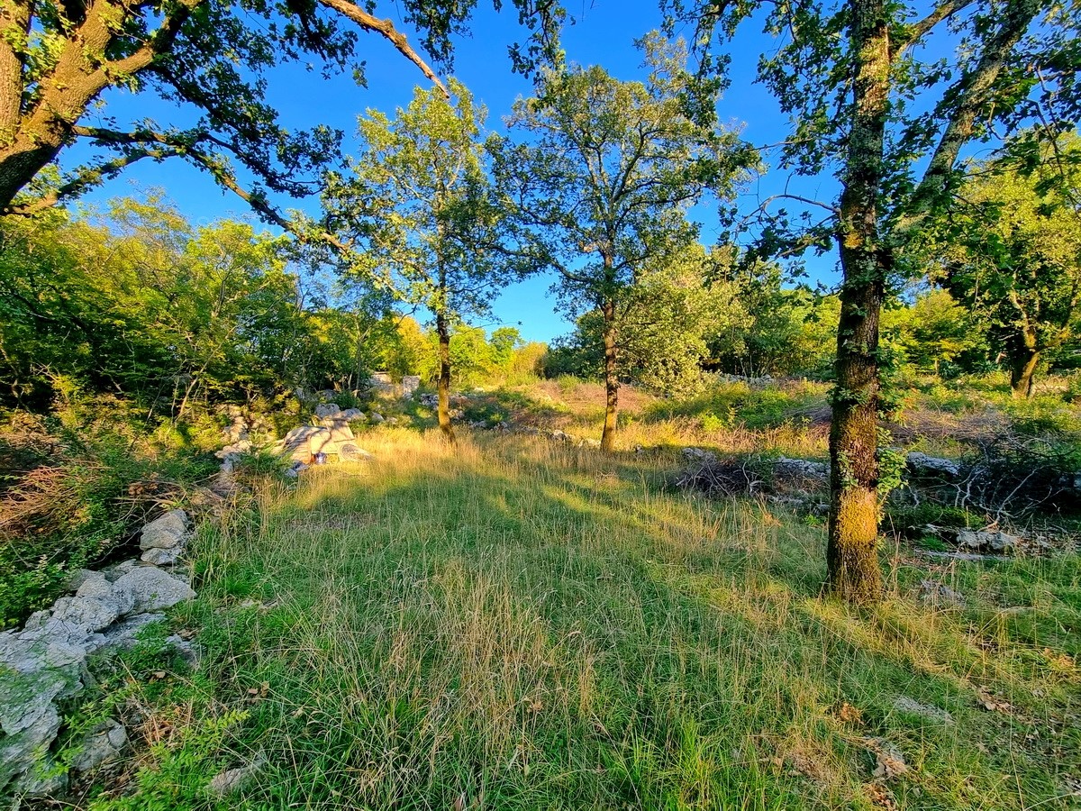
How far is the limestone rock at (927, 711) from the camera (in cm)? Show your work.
Endpoints: (893, 700), (952, 718)
Actual size: about 37.9 cm
Size in pixels = sqrt((952 - 893)^2 + (718 - 700)^2) = 62 px
Focal length: about 380 px
Depth = focal length * actual size / size in pixels = 380 * 37.9 / 62 = 232.3 cm
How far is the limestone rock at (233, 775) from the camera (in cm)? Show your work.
Endpoints: (207, 787), (264, 764)
Actual size: about 30.6 cm
Size in pixels = sqrt((264 - 207)^2 + (787 - 764)^2) = 61 px
Depth = focal length * actual size / size in pixels = 380 * 30.6 / 61 = 190.6 cm
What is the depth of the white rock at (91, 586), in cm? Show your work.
Endpoints: (75, 591), (111, 589)
Actual size: about 28.2 cm
Size in pixels = sqrt((111 - 75)^2 + (591 - 589)^2) = 36 px
Depth = focal length * actual size / size in pixels = 380 * 28.2 / 36 = 297.7 cm
